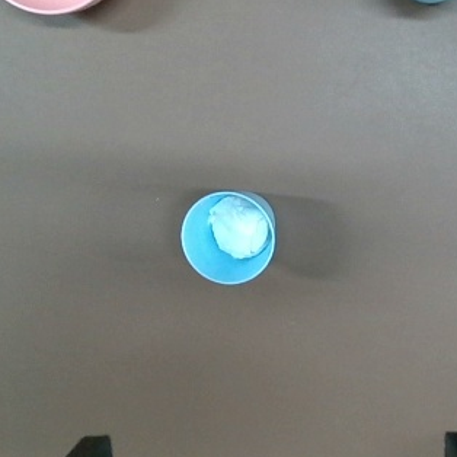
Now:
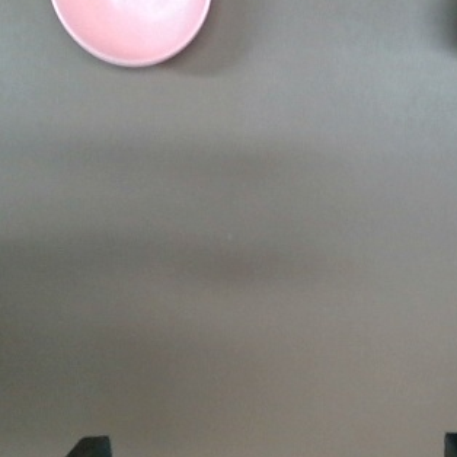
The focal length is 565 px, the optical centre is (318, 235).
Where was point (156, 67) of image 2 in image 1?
[79, 20]
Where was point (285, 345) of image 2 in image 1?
[214, 313]
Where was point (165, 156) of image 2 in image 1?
[91, 114]
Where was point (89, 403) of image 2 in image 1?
[16, 370]
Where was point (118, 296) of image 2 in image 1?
[45, 258]
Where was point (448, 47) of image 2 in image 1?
[378, 4]
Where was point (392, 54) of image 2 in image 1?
[320, 11]
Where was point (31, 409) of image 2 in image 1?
out of view
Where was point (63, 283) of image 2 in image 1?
out of view
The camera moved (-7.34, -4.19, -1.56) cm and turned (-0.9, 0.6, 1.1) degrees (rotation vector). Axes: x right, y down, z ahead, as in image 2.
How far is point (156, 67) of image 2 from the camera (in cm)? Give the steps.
In image 1: (79, 20)
Lens distortion: small
Corrected for the turn = (79, 20) rotated by (0.9, -0.6, -1.1) degrees = (66, 14)
Shift in x = 66 − 156 = -90 px
Pixels from centre = 66 − 318 = -252 px
Depth = (focal length × move right − pixels from centre × move ahead) / shift = (565 × (-7.34) − (-252) × (-1.56)) / (-90) = (-4147.1 − 393.12) / (-90) = -4540.22 / (-90) = 50.4 cm
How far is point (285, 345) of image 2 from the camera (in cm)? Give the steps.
In image 1: (214, 313)
Lens distortion: small
Corrected for the turn = (214, 313) rotated by (0.9, -0.6, -1.1) degrees = (210, 306)
Shift in x = 210 − 285 = -75 px
Pixels from centre = 210 − 318 = -108 px
Depth = (focal length × move right − pixels from centre × move ahead) / shift = (565 × (-7.34) − (-108) × (-1.56)) / (-75) = (-4147.1 − 168.48) / (-75) = -4315.58 / (-75) = 57.5 cm
